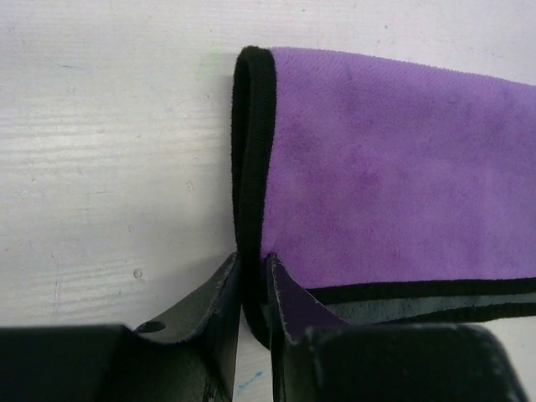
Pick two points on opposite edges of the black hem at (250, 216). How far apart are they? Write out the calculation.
Physical size: about 12.5 cm
Edge pixels: (247, 322), (255, 47)
Size in pixels = sqrt((255 - 247)^2 + (322 - 47)^2) = 275 px
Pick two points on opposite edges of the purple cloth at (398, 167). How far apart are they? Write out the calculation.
Physical size: about 11.6 cm
Edge pixels: (398, 62), (398, 281)
Size in pixels = 281 - 62 = 219 px
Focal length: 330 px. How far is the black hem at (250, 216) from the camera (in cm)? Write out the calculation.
Distance from the camera = focal length * physical size / size in pixels = 330 * 12.5 / 275 = 15.0 cm
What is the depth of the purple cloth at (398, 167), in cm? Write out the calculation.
Distance from the camera = focal length * physical size / size in pixels = 330 * 11.6 / 219 = 17.5 cm
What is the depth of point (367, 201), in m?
0.172
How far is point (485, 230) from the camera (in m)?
0.198
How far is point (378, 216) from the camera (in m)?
0.175
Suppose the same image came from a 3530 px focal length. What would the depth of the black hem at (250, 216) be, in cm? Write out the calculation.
Distance from the camera = focal length * physical size / size in pixels = 3530 * 12.5 / 275 = 160.5 cm
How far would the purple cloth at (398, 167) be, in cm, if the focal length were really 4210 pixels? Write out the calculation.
Distance from the camera = focal length * physical size / size in pixels = 4210 * 11.6 / 219 = 223.0 cm
